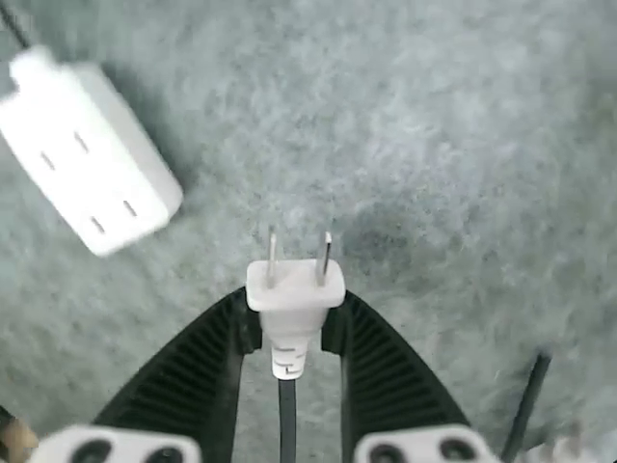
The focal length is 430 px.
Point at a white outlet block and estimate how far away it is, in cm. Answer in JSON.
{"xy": [86, 159], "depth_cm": 12.2}
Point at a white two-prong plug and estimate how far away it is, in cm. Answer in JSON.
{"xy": [294, 282], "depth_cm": 12.0}
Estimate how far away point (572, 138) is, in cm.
13.9
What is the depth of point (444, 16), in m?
0.123
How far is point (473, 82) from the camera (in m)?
0.131
